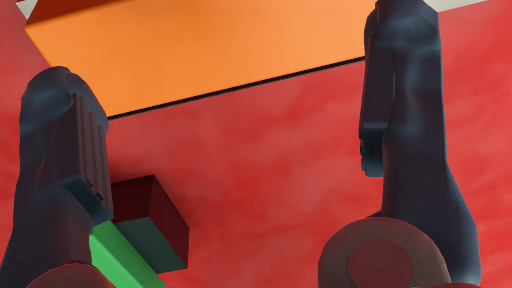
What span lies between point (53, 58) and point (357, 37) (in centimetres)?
11.8

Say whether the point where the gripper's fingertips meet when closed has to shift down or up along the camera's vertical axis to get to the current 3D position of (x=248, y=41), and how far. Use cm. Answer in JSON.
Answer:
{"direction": "up", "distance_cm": 1.9}

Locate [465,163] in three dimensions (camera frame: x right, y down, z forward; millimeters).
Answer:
(148, 14, 327)

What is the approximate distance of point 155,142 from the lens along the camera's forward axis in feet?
0.963

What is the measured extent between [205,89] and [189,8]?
0.038 metres

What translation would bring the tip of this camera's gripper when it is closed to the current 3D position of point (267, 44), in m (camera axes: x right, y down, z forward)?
(0.012, -0.018, 0.059)

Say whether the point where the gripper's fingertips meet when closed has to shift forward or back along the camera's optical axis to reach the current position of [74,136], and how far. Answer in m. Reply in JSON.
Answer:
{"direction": "back", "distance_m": 0.019}

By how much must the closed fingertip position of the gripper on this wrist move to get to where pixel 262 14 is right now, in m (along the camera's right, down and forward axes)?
(0.010, -0.027, 0.049)

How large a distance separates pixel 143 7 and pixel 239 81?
0.049m

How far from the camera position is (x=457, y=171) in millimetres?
333

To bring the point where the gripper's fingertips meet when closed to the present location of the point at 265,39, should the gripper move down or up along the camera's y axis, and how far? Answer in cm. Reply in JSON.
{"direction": "up", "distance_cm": 2.0}

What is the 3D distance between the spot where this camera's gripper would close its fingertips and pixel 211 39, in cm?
6.0

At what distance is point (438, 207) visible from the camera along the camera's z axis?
0.235 ft

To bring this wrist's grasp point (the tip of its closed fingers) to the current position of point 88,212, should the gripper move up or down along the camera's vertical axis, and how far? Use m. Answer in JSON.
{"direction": "down", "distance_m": 0.035}

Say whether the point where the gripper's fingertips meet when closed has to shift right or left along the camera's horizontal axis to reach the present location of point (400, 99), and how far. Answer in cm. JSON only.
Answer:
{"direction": "right", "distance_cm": 3.5}

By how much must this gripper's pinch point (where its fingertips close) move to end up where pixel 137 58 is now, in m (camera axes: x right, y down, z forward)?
(-0.039, -0.013, 0.060)

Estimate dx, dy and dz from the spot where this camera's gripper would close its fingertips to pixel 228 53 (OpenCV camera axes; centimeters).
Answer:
(-0.3, -1.5, 6.1)

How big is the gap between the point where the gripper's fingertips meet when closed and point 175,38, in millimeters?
62

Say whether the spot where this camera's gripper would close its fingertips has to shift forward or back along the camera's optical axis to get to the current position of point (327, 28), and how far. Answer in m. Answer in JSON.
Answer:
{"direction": "forward", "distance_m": 0.055}

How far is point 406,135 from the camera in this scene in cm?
8.2
